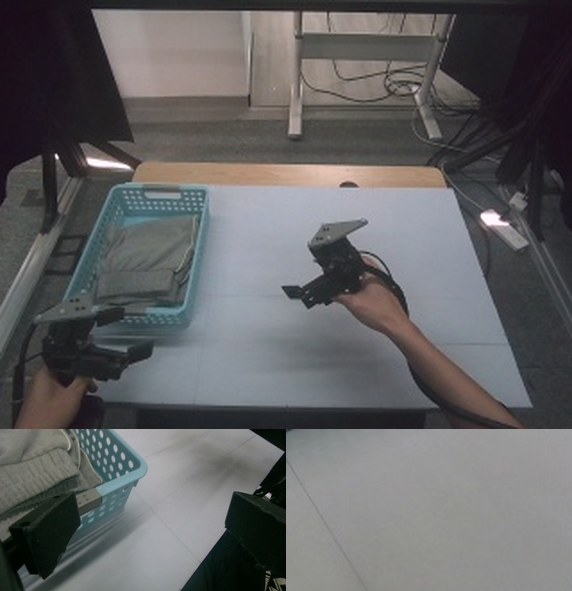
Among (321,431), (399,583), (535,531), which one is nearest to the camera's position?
(399,583)

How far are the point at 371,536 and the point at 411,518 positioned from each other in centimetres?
2.9

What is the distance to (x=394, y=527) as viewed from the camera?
0.23 metres

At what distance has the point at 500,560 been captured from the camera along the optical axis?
0.740ft

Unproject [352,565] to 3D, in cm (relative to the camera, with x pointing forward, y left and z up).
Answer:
(21.3, 4.7, -3.4)

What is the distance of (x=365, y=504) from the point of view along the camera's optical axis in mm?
240

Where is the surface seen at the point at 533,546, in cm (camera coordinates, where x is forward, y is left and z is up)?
(23.3, -6.2, -2.3)

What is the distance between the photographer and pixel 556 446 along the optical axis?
0.29 metres

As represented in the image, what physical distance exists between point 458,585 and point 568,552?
0.07 metres

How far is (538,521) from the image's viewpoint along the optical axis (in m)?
0.24

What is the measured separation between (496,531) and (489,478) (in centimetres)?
4.4

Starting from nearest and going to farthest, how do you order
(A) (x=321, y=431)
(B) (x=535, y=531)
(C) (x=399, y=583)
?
(C) (x=399, y=583), (B) (x=535, y=531), (A) (x=321, y=431)

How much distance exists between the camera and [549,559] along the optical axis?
229mm

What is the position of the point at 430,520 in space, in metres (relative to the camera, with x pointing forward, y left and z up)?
(0.238, 0.000, -0.007)

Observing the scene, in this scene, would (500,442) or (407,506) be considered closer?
(407,506)

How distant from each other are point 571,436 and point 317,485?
0.19 metres

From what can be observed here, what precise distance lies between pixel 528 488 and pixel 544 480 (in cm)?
1.4

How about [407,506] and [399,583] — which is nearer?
[399,583]

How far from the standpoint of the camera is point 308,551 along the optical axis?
216 millimetres

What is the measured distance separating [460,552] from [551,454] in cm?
11.0

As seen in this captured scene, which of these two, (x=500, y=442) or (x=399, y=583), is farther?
(x=500, y=442)

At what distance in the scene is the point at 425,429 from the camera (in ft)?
0.94

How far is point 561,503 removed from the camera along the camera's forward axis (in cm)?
25.5
